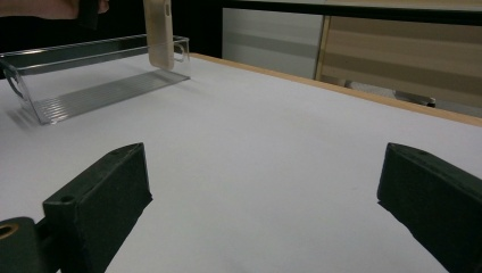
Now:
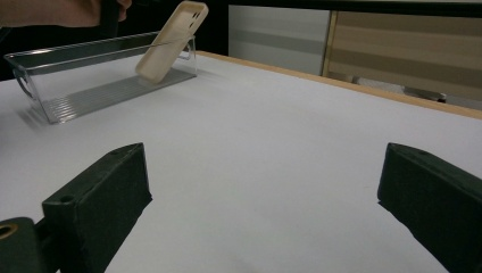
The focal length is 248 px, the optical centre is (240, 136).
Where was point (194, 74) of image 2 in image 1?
[188, 76]
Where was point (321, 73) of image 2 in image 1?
[314, 76]
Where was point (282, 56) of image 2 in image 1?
[276, 59]
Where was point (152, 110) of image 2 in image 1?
[146, 112]
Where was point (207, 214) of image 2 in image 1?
[200, 215]
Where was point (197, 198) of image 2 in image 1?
[190, 199]
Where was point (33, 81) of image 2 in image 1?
[24, 81]
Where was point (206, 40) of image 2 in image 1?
[200, 42]
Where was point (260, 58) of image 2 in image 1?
[254, 61]
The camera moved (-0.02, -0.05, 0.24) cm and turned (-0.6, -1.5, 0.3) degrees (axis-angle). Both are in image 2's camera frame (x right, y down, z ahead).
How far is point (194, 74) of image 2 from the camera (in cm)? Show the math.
Match in image 1: (188, 76)
Lens distortion: small
Without the rotation = (188, 76) rotated by (0.6, 1.5, -0.3) degrees = (194, 74)
Parallax in x = 194 - 194 = 0 px, too small to triangulate
Depth by eye ≈ 47.5 cm
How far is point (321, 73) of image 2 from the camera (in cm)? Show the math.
Match in image 1: (314, 76)
Lens distortion: small
Without the rotation = (314, 76) rotated by (0.6, 1.5, -0.3) degrees = (321, 72)
Parallax in y = 72 - 73 = -1 px, too small to triangulate
Depth by eye ≈ 150.4 cm
